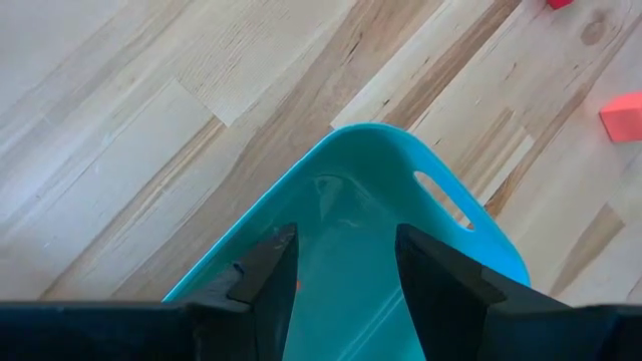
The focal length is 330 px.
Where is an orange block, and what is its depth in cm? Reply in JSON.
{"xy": [620, 114], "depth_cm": 26.2}
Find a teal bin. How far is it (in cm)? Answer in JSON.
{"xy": [348, 192], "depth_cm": 22.1}
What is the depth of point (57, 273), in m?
0.184
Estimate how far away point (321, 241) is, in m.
0.219
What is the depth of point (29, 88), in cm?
17.5
